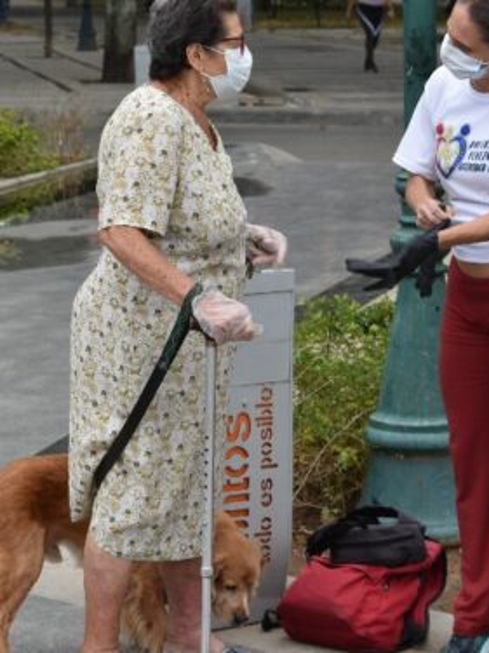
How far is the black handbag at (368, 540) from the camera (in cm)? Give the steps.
Opposite edges: (313, 533), (432, 539)
Real size ≈ 34.0 cm
Size in the image = sqrt((432 - 313)^2 + (539 - 533)^2) = 119 px
Focal length ≈ 1940 px
Distance from the camera = focal length * real size / size in the image = 1940 * 34.0 / 119 = 554.3 cm
